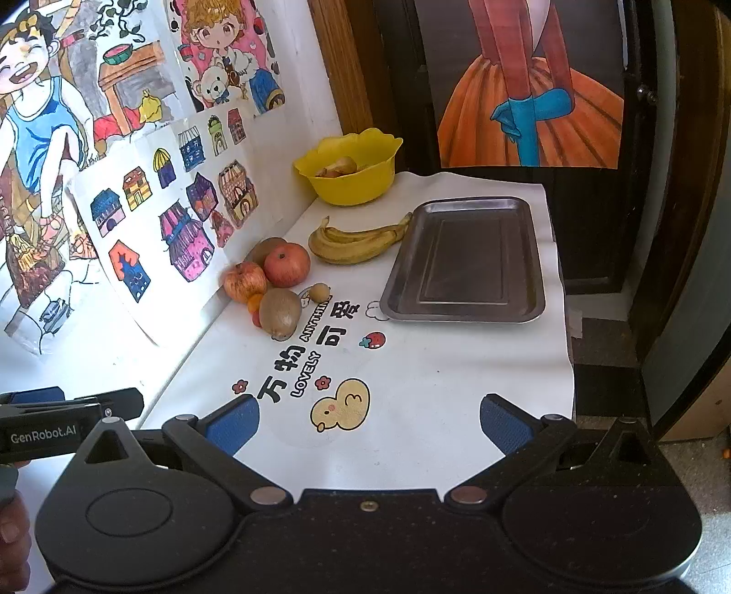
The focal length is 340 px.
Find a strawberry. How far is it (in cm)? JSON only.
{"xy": [372, 341], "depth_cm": 41.3}
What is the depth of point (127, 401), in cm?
16.4
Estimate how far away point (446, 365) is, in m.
0.37
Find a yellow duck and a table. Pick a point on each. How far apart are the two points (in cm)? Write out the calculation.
Yellow duck: at (340, 405), depth ≈ 35.6 cm
Table: at (457, 388), depth ≈ 34.3 cm
Difference across the image ≈ 12.4 cm
Depth difference = 35.6 - 34.3 = 1.3 cm
Distance = √(difference across the image² + depth difference²) = √(12.4² + 1.3²) = 12.5 cm
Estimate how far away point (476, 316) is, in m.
0.39
